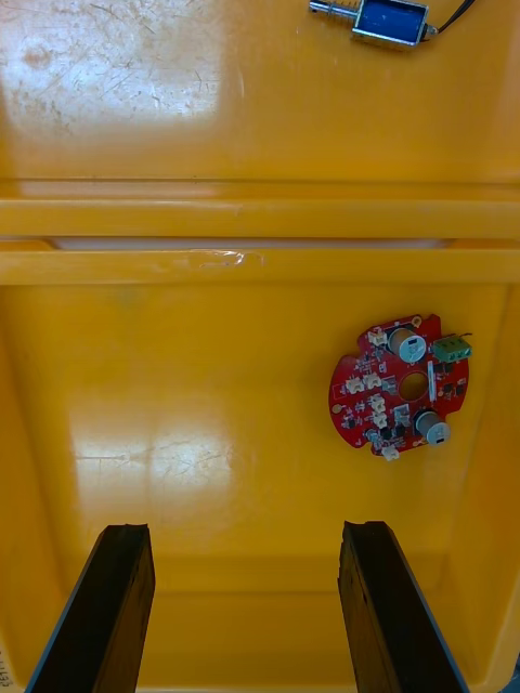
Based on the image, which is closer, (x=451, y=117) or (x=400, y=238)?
(x=400, y=238)

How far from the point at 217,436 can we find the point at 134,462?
0.059 metres

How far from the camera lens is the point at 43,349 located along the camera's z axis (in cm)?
25.4

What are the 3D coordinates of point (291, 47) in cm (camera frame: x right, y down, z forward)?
(2.0, -13.7, 20.0)

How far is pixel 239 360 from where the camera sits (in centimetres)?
25.8

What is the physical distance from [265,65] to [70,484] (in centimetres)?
28.1

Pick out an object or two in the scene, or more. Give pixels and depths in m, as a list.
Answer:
- circuit board [401,387]: 0.261 m

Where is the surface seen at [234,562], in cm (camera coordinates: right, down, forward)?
(-1.1, 17.1, 32.0)

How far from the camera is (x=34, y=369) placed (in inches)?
10.20

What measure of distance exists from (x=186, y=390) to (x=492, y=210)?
0.614 feet

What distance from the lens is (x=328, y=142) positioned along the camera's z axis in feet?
0.706

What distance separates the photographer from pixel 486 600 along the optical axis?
27.4 cm

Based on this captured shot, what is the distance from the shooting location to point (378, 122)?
212 millimetres

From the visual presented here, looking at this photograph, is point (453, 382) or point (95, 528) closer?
point (453, 382)

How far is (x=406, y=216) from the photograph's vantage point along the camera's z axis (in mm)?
167

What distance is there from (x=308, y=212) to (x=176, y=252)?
0.055 metres

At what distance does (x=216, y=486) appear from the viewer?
0.962ft

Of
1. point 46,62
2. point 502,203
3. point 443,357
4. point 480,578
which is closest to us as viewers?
point 502,203
